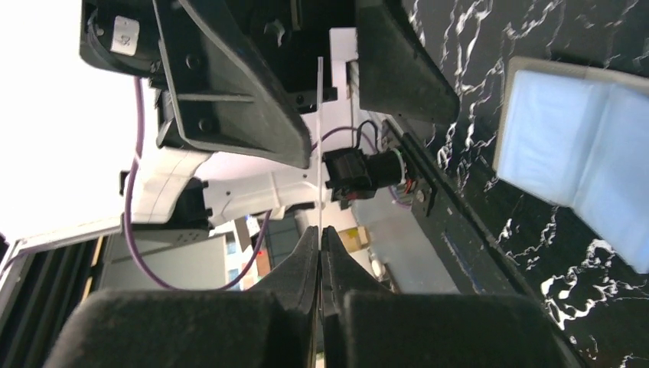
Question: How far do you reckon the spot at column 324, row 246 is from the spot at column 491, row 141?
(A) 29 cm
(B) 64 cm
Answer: (A)

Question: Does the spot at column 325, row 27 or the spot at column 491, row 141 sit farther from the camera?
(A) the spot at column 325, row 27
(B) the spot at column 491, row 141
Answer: (B)

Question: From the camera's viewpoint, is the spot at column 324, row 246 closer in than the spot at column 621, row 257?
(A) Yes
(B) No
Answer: (A)

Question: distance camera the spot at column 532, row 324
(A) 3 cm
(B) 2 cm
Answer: (A)

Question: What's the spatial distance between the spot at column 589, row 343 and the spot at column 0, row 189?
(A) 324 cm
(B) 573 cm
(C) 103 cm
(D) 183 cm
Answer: (C)

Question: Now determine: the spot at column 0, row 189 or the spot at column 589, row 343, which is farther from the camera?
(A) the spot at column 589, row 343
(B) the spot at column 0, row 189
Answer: (B)

